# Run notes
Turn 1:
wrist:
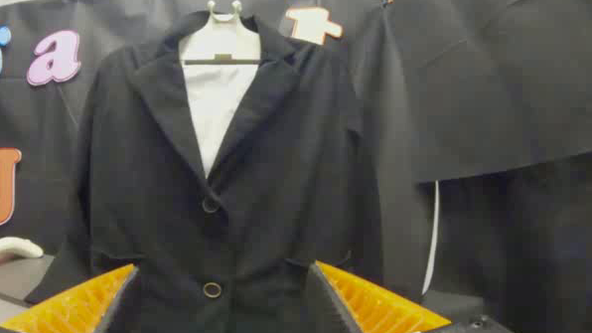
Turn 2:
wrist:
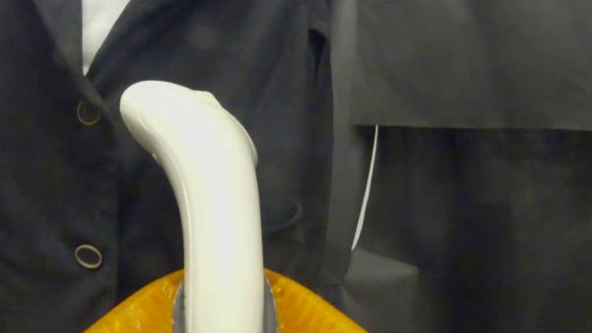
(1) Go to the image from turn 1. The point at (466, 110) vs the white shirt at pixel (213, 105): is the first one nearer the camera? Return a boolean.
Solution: false
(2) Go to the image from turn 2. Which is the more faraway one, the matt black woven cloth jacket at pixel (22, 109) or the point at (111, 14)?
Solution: the point at (111, 14)
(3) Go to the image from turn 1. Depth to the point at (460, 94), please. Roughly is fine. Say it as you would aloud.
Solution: seventy-four centimetres
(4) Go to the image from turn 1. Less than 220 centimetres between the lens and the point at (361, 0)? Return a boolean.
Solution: true
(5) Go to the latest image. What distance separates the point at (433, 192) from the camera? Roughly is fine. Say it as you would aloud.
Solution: seventy-three centimetres
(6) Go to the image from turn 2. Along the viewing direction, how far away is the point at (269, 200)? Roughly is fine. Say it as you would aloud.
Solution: twenty-six centimetres
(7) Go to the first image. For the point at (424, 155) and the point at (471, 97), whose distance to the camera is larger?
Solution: the point at (424, 155)
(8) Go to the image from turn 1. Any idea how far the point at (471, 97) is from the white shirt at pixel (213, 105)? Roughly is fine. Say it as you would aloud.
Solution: sixty-three centimetres
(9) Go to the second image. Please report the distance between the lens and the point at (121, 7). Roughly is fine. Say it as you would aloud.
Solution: twenty-one centimetres
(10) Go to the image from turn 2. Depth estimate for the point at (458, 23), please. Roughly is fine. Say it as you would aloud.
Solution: fifty-four centimetres
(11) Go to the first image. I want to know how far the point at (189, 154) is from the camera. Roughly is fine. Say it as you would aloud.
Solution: thirty-eight centimetres
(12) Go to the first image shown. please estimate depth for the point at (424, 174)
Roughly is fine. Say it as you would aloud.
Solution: eighty-nine centimetres
